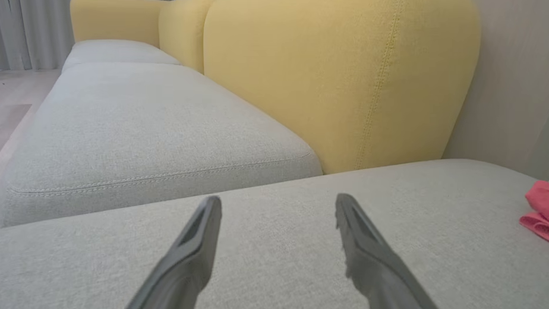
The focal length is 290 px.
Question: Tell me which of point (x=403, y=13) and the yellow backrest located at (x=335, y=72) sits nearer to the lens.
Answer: Point (x=403, y=13) is nearer.

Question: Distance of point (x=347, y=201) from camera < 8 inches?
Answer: Yes

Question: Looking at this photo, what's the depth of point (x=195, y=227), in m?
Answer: It's 0.090 meters away.

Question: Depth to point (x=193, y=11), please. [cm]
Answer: I'd estimate 149.2 centimeters.

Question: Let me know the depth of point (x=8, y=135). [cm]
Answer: 133.8 centimeters or so.

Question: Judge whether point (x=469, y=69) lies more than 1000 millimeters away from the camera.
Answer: No

